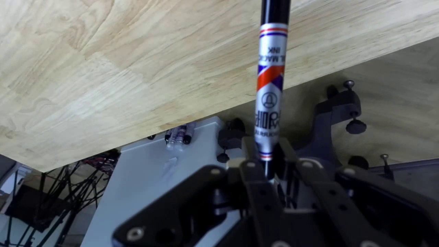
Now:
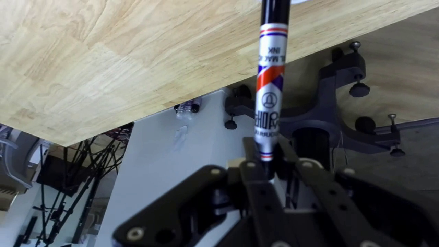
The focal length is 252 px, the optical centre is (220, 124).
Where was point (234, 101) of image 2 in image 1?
[227, 133]
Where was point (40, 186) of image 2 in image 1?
[8, 219]
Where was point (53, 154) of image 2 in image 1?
[28, 184]
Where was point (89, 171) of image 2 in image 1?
[66, 204]
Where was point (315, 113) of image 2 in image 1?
[310, 149]
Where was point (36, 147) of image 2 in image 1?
[11, 173]
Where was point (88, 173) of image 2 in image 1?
[64, 206]
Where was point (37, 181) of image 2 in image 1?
[5, 213]
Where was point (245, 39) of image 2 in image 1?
[257, 56]
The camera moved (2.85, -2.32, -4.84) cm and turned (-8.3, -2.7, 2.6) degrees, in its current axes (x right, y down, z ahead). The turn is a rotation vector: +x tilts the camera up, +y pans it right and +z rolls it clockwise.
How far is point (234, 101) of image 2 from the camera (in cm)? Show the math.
In image 1: (227, 133)
Lens distortion: small
Without the rotation = (227, 133) rotated by (8.3, 2.7, -2.6) degrees = (239, 96)
Parallax in x = 239 - 234 = 5 px, too small to triangulate
Depth by eye ≈ 155.4 cm
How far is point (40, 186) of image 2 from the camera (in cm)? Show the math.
In image 1: (8, 219)
Lens distortion: small
Without the rotation = (8, 219) rotated by (8.3, 2.7, -2.6) degrees = (39, 185)
Parallax in x = 39 - 40 = -1 px, too small to triangulate
Depth by eye ≈ 316.0 cm
